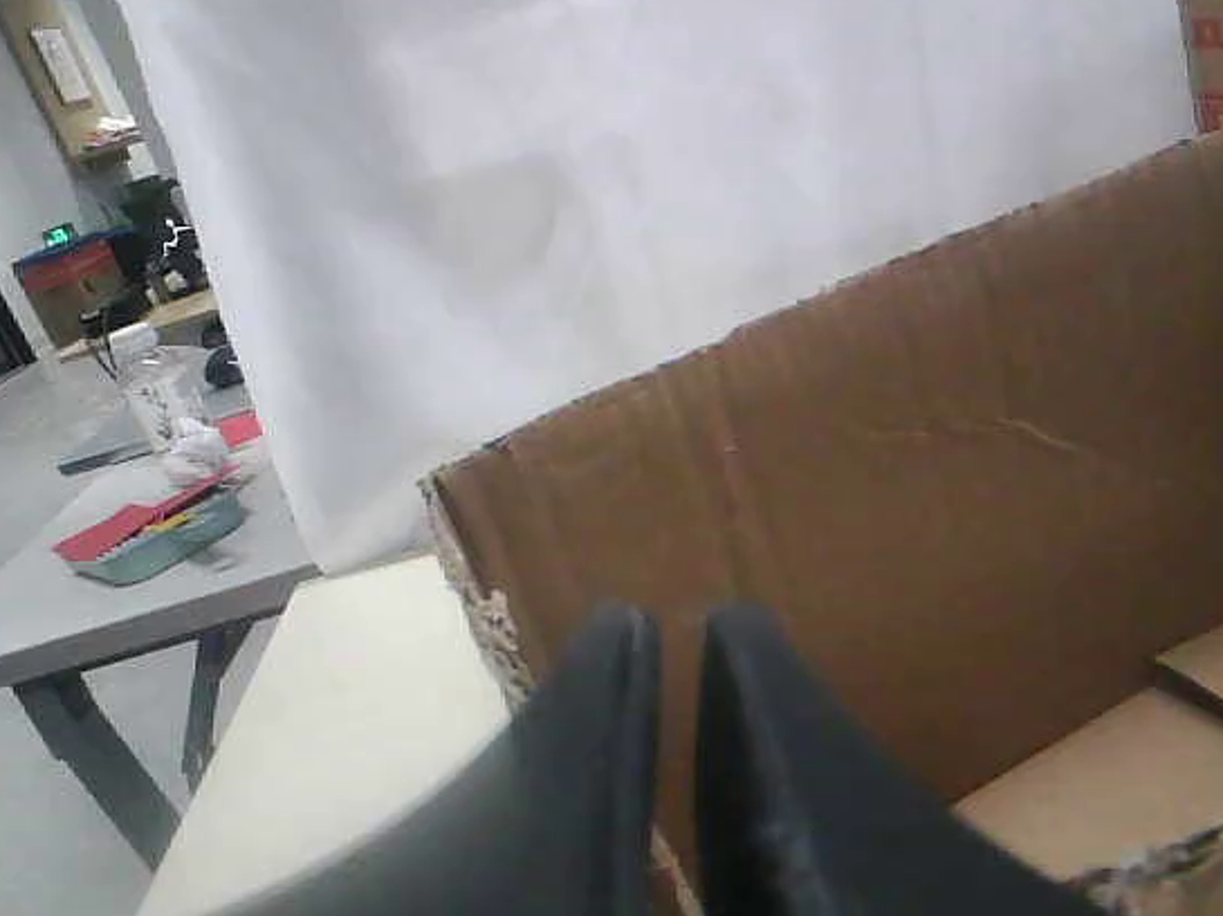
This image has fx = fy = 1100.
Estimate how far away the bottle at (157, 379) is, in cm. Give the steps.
Physical size ≈ 12.2 cm
Edges: (131, 325), (178, 420)
Size in the image = √((178 - 131)² + (420 - 325)²) = 106 px
Distance = focal length × physical size / size in the image = 1100 × 12.2 / 106 = 126.6 cm
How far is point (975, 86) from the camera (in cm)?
67.0
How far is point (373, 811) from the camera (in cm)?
52.1
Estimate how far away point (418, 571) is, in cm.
73.8
